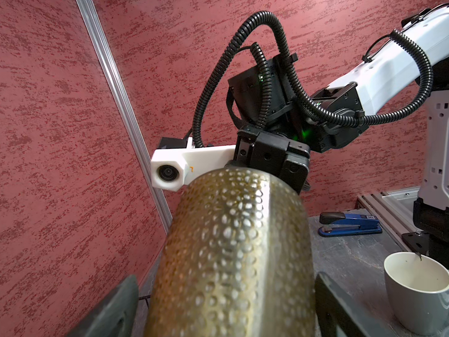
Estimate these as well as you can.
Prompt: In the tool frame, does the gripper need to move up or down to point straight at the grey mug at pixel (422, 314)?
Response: down

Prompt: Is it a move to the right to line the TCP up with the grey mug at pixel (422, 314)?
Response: yep

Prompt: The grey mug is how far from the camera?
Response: around 32.2 centimeters

